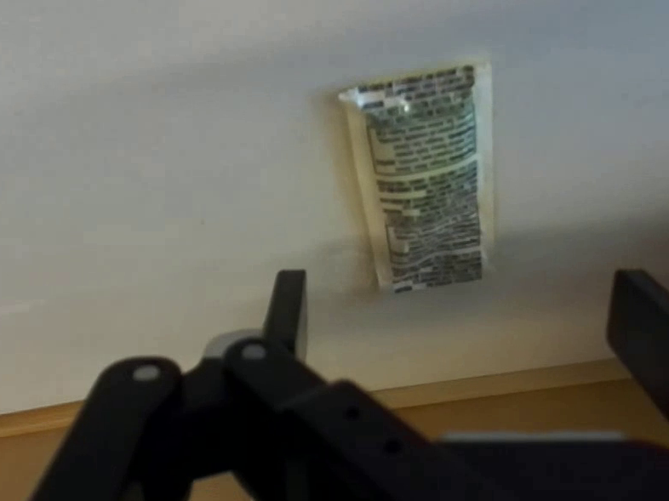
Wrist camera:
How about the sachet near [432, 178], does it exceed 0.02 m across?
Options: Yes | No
Yes
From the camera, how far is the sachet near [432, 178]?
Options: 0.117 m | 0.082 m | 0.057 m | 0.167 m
0.167 m
